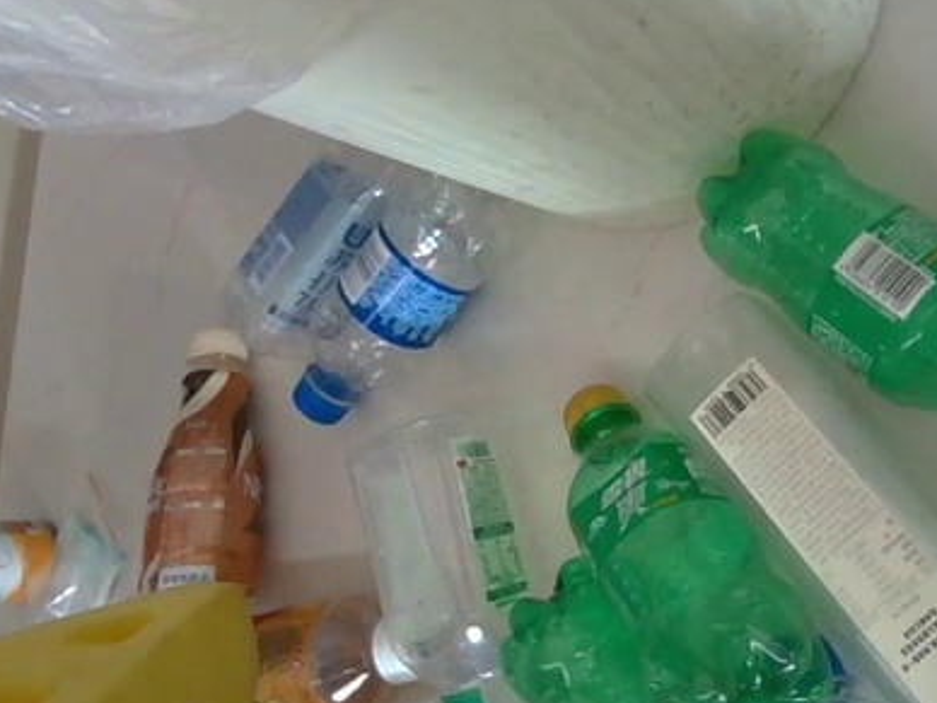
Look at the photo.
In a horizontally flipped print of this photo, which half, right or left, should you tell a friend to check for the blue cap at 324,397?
right
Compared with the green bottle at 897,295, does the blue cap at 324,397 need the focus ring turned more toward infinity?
yes
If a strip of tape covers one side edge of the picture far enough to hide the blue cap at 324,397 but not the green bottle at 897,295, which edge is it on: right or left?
left
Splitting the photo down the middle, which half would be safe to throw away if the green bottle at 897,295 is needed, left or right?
left
